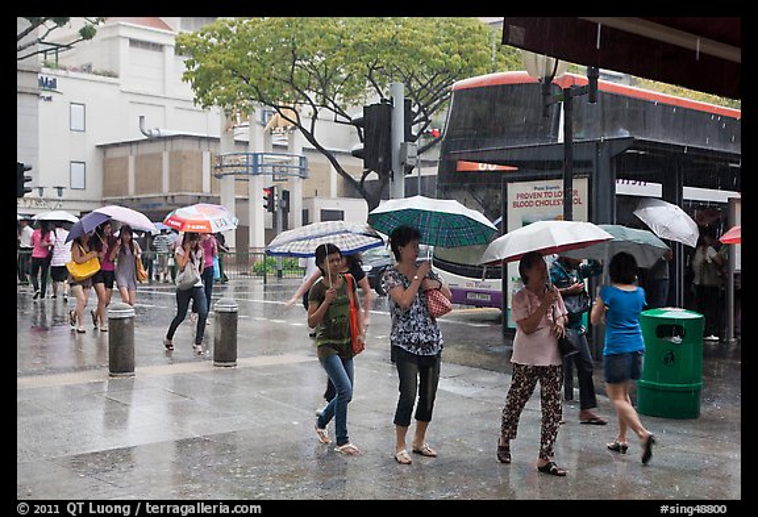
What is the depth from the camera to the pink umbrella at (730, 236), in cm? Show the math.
Opposite edges: (719, 239), (741, 239)
Real size across the view ~ 27.9 cm
Apparent size = 741 - 719 = 22 px
Focal length ~ 930 px
Distance from the camera = focal length * real size / apparent size = 930 * 27.9 / 22 = 1179.4 cm
